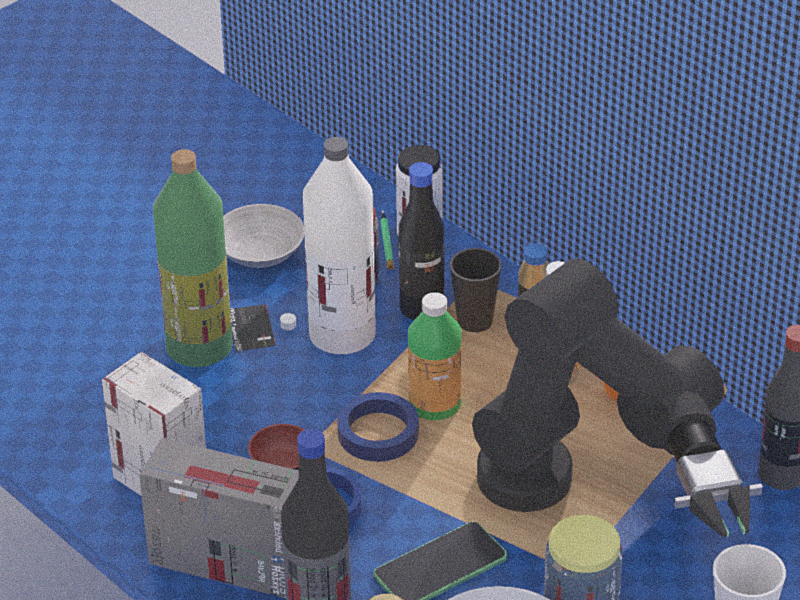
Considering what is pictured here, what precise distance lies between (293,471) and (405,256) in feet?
1.533

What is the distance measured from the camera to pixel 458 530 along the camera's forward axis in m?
3.077

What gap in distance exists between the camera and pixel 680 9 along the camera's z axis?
344.2 cm

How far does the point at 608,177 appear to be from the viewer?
12.249ft

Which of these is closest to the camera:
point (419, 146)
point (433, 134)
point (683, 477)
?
point (683, 477)

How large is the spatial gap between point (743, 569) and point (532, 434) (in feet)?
0.980

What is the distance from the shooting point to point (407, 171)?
3422 millimetres

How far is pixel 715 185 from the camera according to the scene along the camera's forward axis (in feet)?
11.673

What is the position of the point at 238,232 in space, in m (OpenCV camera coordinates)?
(-0.223, -0.093, 3.511)

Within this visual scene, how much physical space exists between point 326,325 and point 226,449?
0.225 m

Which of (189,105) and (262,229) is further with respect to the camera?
(189,105)

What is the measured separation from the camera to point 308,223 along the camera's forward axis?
3.219 m

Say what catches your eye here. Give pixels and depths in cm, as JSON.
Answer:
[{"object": "box", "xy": [216, 515], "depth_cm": 295.4}, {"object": "jar", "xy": [583, 560], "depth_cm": 289.9}]

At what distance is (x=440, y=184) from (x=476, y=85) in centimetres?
46.0

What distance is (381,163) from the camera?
164.31 inches

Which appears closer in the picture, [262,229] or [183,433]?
[183,433]

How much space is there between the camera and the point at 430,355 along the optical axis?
316.5 centimetres

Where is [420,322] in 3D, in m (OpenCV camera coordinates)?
(0.025, 0.028, 3.163)
